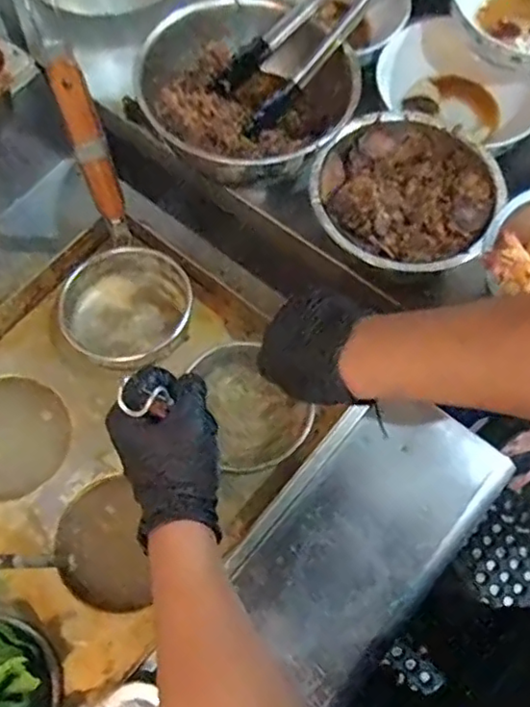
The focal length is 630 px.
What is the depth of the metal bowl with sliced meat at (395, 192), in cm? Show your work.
Edge pixels: (308, 194), (507, 194)
Physical size ≈ 18.5 cm
Size in the image = 507 - 308 = 199 px
Depth = focal length · physical size / size in the image = 630 · 18.5 / 199 = 58.6 cm
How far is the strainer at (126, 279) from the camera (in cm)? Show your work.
Edge pixels: (75, 59), (91, 362)
Physical size ≈ 29.9 cm
Size in the image = √((91 - 75)² + (362 - 59)²) = 303 px
Depth = focal length · physical size / size in the image = 630 · 29.9 / 303 = 62.2 cm
